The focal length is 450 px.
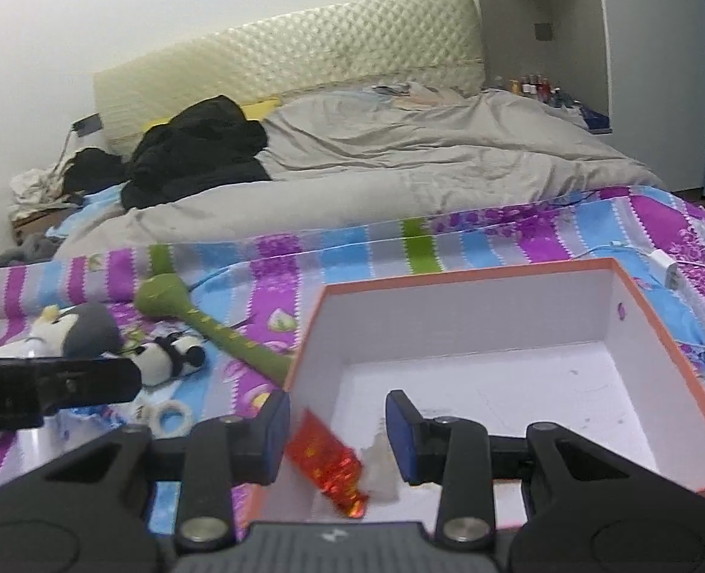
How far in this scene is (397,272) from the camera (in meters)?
0.70

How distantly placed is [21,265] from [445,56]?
1.82 meters

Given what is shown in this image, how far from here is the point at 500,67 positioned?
1.86 metres

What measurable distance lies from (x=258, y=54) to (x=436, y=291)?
5.668ft

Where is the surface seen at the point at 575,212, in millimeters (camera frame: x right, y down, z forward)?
(384, -128, 699)

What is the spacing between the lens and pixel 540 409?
42.8cm

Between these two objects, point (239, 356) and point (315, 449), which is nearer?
point (315, 449)

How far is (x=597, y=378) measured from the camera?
44.1 centimetres

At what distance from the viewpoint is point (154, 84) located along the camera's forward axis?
1.77 m

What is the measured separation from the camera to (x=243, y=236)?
2.593 ft

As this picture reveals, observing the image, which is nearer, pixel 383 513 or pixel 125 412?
pixel 383 513

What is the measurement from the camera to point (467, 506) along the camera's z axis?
6.8 cm

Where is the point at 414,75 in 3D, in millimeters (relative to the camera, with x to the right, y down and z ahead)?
(282, -939, 1831)

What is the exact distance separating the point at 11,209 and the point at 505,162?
6.611ft

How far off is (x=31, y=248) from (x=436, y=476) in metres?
1.32

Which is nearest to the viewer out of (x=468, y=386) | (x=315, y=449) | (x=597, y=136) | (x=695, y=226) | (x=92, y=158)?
(x=315, y=449)

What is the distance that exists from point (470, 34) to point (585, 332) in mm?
1768

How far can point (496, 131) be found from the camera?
1070 millimetres

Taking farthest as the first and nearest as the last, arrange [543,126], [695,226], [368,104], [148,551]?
1. [368,104]
2. [543,126]
3. [695,226]
4. [148,551]

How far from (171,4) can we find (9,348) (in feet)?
5.99

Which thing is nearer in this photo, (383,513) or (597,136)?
(383,513)

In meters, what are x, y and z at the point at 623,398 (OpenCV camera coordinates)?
(0.291, 0.117, 0.405)

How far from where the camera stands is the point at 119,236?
84.0 cm
